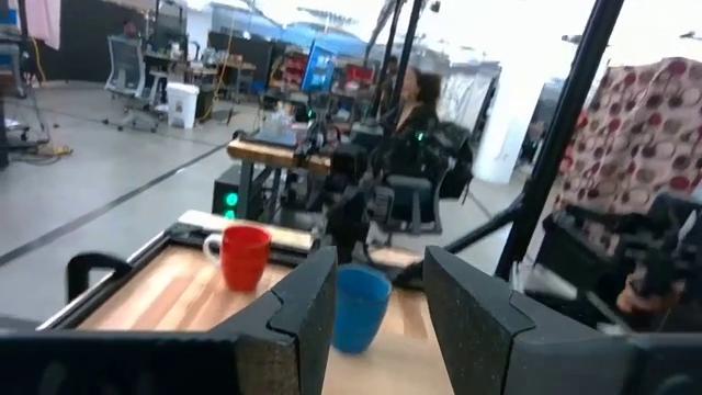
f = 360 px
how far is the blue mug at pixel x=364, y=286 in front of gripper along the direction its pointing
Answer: Something like 34.1 cm.
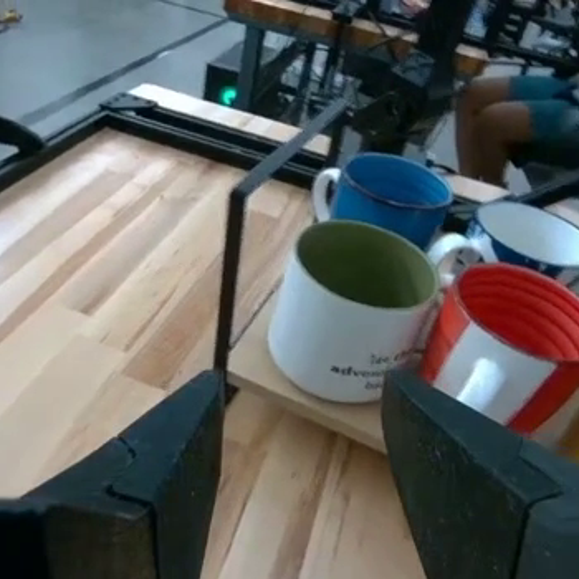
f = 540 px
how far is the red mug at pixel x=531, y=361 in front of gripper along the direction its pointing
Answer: Something like 14.7 cm.
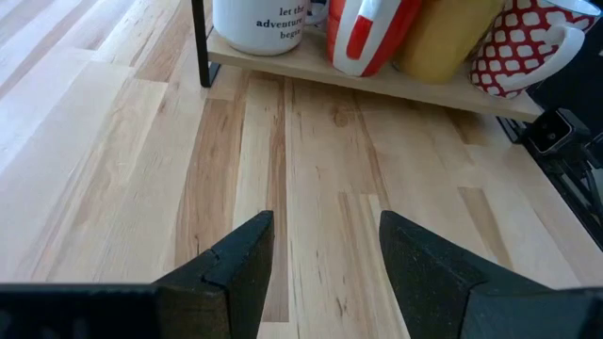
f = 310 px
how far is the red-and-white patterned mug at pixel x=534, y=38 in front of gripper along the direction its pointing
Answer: Something like 24.0 cm.
